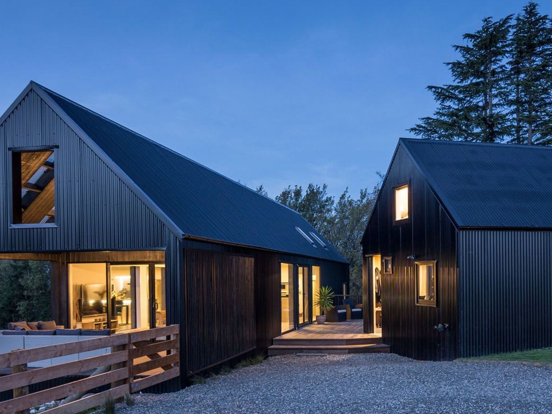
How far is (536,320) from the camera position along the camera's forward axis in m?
10.9

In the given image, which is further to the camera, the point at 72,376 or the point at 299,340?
the point at 299,340

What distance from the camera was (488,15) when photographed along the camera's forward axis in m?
25.5

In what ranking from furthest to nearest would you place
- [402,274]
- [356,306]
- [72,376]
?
1. [356,306]
2. [402,274]
3. [72,376]

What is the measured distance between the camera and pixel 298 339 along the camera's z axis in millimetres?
13963

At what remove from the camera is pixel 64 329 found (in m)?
10.9

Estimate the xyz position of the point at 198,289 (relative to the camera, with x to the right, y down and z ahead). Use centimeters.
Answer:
(-147, 163, 986)

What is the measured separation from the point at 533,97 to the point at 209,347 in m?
22.5

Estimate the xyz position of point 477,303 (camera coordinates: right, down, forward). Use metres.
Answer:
(4.64, 2.21, 10.78)

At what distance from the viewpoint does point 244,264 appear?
12.5 m

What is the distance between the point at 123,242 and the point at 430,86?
21.4 metres

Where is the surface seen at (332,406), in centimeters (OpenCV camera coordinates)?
(81, 282, 677)

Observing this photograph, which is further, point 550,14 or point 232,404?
point 550,14

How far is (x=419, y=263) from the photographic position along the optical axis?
12.6 m

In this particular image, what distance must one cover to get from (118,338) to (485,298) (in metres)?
7.80

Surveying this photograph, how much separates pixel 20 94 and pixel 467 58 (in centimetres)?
2175

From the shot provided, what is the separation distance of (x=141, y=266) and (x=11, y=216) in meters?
2.82

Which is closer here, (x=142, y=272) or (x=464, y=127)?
(x=142, y=272)

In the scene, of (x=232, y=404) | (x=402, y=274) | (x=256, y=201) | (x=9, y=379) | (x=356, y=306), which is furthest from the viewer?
(x=356, y=306)

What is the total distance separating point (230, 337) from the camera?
11.3 m

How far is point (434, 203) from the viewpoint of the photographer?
11.9 metres

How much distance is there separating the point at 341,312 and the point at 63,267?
1114 cm

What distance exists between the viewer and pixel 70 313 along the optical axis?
1318 cm
